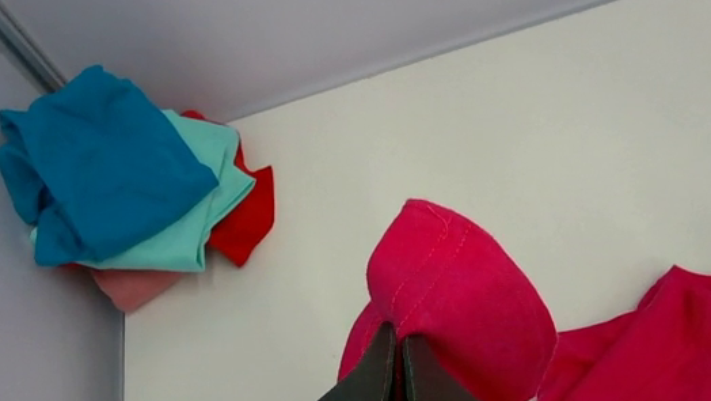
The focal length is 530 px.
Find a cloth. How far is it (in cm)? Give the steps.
Location: (88, 161)
Endpoints: (13, 205), (174, 126)
Size in the image = sqrt((174 - 13)**2 + (205 - 126)**2) = 179 px
True size ~ 18.1 cm
Depth = focal length * true size / size in the image = 530 * 18.1 / 179 = 53.6 cm
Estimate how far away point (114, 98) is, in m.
0.584
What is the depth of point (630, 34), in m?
0.744
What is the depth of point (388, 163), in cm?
68.8
